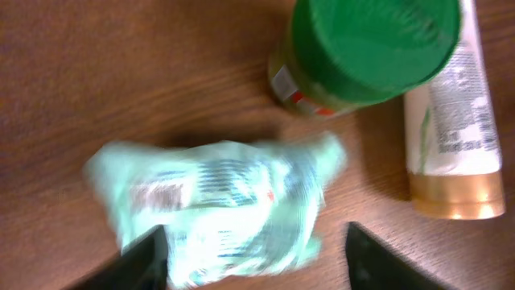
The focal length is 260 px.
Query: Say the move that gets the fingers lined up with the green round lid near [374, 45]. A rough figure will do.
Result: Right by 5 cm, up by 6 cm.
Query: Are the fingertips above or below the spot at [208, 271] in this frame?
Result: Above.
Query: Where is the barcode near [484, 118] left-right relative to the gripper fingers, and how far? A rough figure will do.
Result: Right by 13 cm.
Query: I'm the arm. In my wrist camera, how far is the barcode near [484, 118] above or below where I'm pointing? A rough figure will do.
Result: Up by 2 cm.
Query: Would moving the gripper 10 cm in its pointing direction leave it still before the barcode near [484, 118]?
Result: Nope.
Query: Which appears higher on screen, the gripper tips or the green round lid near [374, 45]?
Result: The green round lid near [374, 45].
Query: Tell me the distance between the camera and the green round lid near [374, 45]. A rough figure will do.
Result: 10 cm.
